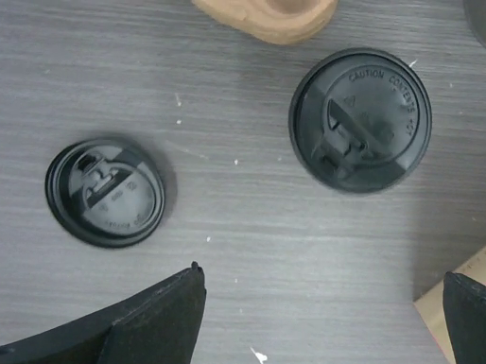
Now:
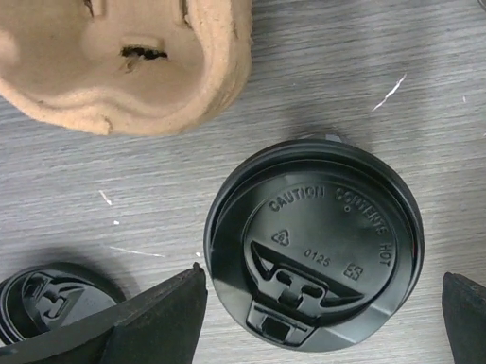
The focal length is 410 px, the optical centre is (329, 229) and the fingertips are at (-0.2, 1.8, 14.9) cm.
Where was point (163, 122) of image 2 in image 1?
[282, 22]
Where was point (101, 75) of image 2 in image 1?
out of view
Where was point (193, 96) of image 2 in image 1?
[304, 11]
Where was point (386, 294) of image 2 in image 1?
[402, 158]
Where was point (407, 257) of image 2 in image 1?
[421, 131]
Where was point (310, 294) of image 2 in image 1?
[355, 147]
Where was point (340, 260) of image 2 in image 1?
[382, 123]
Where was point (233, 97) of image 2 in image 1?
[322, 25]
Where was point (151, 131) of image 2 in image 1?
[274, 27]
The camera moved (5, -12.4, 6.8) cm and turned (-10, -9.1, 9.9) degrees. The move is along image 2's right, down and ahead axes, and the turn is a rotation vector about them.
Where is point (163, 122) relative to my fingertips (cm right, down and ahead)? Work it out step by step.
In image 1: (282, 22)
Lens distortion: small
Corrected for the turn = (282, 22) rotated by (10, 9.1, -9.9) degrees = (301, -67)
Parallax in y = -67 − 122 = -189 px
Pixels from centre = -67 − 229 = -296 px
Depth = (focal length × move down − pixels from centre × move ahead) ÷ parallax = (410 × (-12.4) − (-296) × 6.8) ÷ (-189) = (-5084 − (-2012.8)) ÷ (-189) = -3071.2 ÷ (-189) = 16.2 cm
Right of the camera = (x − centre x) × depth ÷ focal length = (163 − 329) × 16.2 ÷ 410 = -6.6 cm
Down from the camera = (y − centre y) × depth ÷ focal length = (122 − 229) × 16.2 ÷ 410 = -4.2 cm
From the fingertips = (right, down, depth) − fingertips = (-6.6, -4.2, 16.2) − (-0.2, 1.8, 14.9) = (-6.4, -6.0, 1.3) cm
Between the fingers? no
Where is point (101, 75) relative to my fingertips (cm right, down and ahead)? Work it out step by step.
In image 1: out of view, so can't triangulate
Estimated depth ≈ 17.0 cm
Right of the camera ≈ -9.6 cm
Down from the camera ≈ -6.5 cm
From the fingertips = (right, down, depth) − fingertips = (-9.6, -6.5, 17.0) − (-0.2, 1.8, 14.9) = (-9.4, -8.3, 2.1) cm
Between the fingers? no
